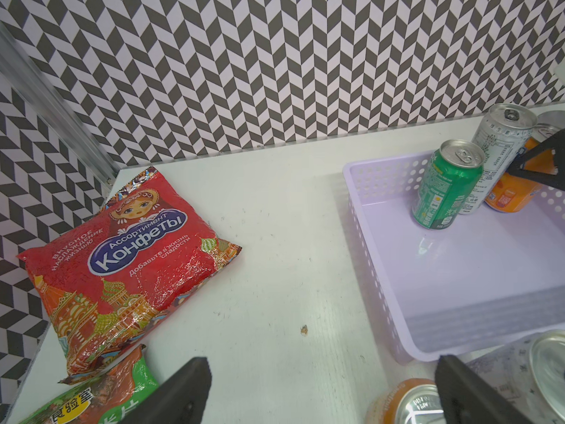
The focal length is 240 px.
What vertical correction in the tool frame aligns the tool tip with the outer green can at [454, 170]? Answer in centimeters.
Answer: up 1.6 cm
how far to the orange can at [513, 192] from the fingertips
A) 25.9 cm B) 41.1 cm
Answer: B
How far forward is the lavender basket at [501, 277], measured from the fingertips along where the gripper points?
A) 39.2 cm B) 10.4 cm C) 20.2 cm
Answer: C
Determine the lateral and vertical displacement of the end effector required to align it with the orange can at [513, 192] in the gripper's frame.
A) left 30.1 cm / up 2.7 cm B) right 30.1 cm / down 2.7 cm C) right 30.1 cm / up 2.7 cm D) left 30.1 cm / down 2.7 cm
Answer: B
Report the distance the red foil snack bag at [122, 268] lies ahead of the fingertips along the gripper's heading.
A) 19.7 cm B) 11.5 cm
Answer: A
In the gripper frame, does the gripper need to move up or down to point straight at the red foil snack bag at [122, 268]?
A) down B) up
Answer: A
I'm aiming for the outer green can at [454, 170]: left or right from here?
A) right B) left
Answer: A
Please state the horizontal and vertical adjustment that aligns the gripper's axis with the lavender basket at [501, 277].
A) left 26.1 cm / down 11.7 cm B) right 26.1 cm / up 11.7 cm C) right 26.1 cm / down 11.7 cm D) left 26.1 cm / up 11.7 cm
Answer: C
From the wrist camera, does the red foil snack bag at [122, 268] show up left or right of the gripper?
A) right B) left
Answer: B
